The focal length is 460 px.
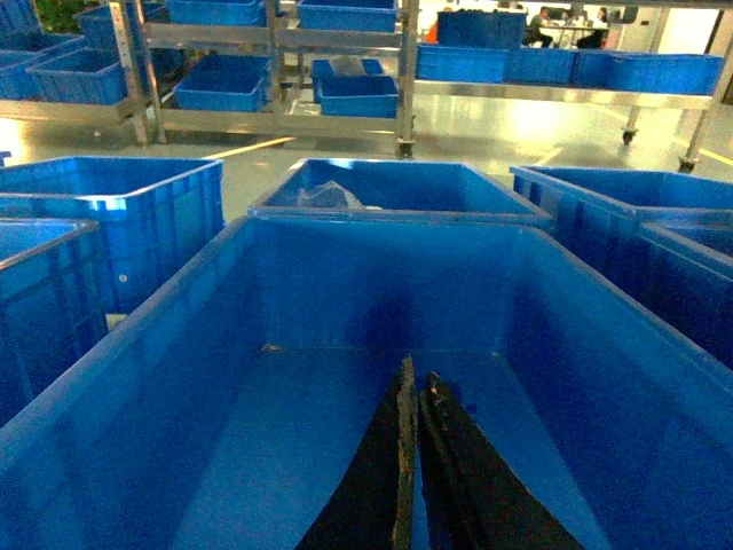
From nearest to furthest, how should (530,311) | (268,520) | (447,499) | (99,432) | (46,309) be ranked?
1. (447,499)
2. (99,432)
3. (268,520)
4. (46,309)
5. (530,311)

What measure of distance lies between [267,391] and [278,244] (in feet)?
0.507

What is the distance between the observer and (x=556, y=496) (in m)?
0.349

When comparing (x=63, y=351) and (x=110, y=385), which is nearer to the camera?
(x=110, y=385)

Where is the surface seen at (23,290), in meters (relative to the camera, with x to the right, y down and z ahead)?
(-0.274, 0.003, 0.355)

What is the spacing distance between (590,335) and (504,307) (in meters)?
0.167

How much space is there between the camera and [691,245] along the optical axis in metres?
0.436

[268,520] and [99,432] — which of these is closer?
[99,432]

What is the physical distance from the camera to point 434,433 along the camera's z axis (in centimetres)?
8.1

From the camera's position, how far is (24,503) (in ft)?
0.536

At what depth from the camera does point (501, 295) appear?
0.510 metres

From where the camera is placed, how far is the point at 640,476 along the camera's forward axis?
281 mm

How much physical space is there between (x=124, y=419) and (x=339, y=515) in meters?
0.209

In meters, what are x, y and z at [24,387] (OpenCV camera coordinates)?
(-0.275, 0.079, 0.357)

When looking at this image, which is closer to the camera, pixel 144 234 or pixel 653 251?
pixel 653 251

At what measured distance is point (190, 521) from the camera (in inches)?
12.41

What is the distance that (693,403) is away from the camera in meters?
0.239

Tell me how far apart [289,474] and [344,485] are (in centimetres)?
32.5

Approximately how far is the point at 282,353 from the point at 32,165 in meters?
0.650

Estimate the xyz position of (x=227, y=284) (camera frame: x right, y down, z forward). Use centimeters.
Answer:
(-13.3, -0.1, 40.7)

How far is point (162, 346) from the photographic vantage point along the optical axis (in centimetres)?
27.4

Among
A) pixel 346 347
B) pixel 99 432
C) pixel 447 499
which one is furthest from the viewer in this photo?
pixel 346 347

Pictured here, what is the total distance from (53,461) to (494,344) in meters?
0.434
